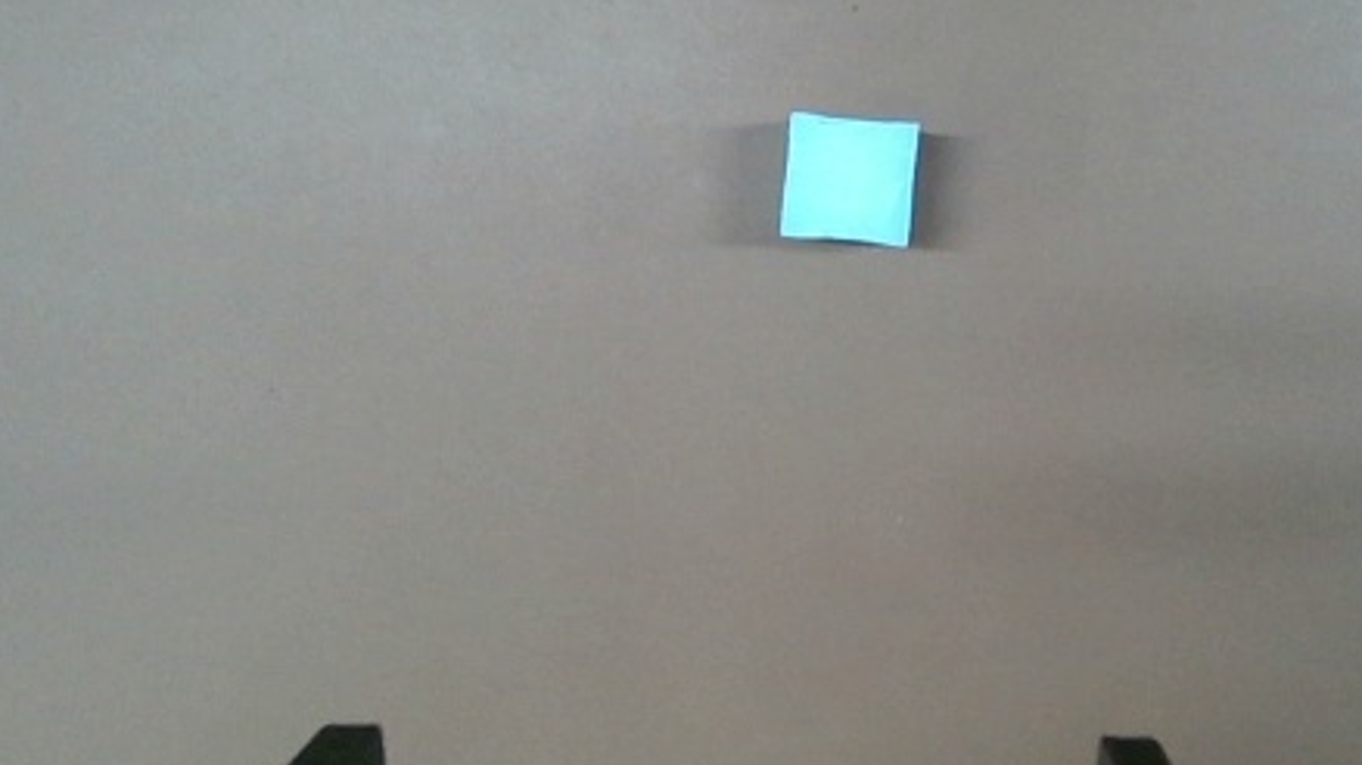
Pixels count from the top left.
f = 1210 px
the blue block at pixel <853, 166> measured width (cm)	5.9
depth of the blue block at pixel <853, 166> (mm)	569
